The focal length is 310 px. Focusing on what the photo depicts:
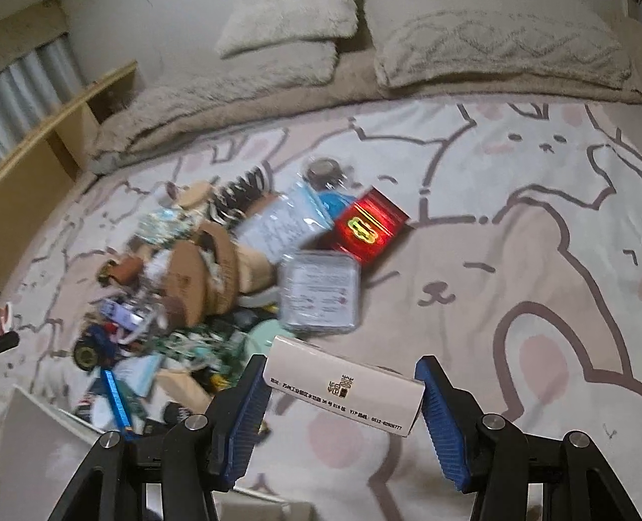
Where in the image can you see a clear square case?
(319,294)

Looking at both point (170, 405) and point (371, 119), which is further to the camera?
point (371, 119)

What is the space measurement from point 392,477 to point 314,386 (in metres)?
0.146

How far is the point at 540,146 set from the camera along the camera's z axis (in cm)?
36.4

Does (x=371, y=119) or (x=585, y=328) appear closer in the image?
(x=585, y=328)

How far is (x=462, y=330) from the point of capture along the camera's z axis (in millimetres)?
242

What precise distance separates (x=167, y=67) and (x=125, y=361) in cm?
122.5

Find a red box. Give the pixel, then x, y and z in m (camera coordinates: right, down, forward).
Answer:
[370,226], at (0.051, -0.035, 0.318)

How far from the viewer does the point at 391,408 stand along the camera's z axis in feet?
0.301

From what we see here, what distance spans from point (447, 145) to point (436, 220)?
165 mm

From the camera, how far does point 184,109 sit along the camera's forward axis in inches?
27.55

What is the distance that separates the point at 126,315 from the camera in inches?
13.57

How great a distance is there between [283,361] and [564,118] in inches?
24.15

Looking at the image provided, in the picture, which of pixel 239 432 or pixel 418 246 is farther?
pixel 418 246

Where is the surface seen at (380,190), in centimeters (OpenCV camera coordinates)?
(7.7, -9.3, 39.5)

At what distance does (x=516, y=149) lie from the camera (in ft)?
1.228

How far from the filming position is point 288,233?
0.304 m

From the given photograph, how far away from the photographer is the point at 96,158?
819 mm

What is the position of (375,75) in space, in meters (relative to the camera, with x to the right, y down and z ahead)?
(0.113, -0.418, 0.601)
